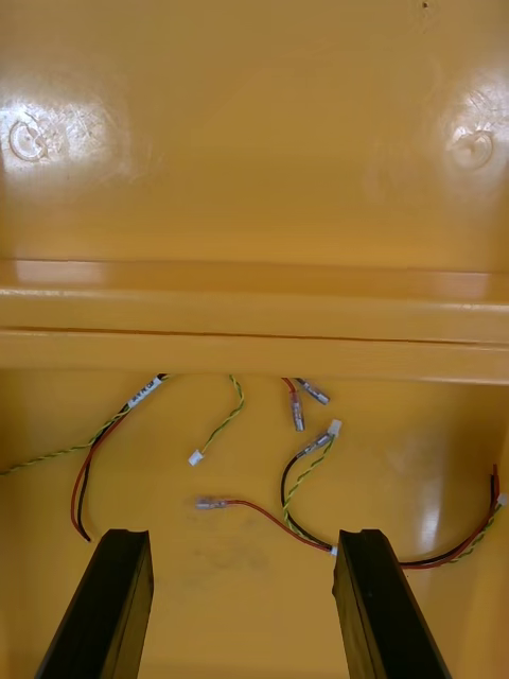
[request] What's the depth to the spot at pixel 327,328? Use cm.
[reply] 15.2
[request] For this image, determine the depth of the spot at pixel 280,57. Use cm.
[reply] 18.5
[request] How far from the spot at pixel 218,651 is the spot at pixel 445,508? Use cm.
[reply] 17.6
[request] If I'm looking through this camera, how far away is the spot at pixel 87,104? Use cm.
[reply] 19.4
